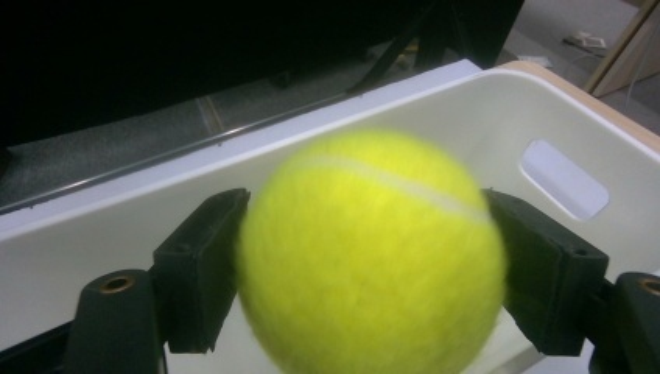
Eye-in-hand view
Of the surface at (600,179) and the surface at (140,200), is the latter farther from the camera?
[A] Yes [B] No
B
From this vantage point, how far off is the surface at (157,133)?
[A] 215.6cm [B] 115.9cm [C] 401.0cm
B
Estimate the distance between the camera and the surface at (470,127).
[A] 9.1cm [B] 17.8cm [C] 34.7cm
B
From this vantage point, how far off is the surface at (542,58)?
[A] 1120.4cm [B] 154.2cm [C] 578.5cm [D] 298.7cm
B
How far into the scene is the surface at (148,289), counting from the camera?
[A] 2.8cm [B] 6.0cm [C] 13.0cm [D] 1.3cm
B
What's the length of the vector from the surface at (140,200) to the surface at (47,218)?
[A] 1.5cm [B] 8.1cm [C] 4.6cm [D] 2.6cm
D
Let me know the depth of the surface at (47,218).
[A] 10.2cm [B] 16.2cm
A
